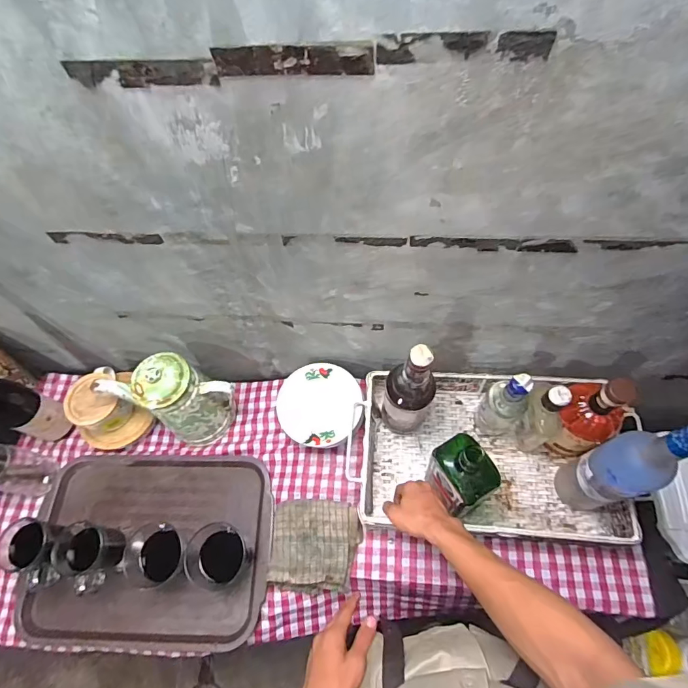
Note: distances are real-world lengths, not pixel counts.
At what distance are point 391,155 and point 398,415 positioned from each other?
0.430 metres

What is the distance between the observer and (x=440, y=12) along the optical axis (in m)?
0.288

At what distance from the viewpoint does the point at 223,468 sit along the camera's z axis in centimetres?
80.8

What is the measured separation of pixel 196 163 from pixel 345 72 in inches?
6.90

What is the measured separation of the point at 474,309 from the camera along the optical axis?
61.3cm

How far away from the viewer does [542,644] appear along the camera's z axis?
1.349ft

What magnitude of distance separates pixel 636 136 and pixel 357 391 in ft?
1.722

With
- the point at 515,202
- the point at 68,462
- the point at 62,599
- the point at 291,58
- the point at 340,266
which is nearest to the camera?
the point at 291,58

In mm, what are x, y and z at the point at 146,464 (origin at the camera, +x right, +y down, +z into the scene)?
(-379, 231, 813)

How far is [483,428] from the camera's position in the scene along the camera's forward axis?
77.5cm

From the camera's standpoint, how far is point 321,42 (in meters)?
0.312

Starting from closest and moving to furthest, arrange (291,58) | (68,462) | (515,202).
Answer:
(291,58)
(515,202)
(68,462)

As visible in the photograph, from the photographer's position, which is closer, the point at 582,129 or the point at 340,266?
the point at 582,129

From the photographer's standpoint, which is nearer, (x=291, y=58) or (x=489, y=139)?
(x=291, y=58)

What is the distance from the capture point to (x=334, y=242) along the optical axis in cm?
51.4

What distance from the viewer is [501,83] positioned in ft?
1.076

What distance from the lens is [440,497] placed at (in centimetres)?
66.2

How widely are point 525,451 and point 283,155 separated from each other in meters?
0.627

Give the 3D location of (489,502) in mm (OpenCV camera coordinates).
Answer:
(245, 267, 716)

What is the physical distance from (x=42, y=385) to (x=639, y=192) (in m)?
1.063

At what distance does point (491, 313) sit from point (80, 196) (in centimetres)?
54.0

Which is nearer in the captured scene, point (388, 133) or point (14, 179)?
point (388, 133)

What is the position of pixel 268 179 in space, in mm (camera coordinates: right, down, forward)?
(-76, -165, 430)
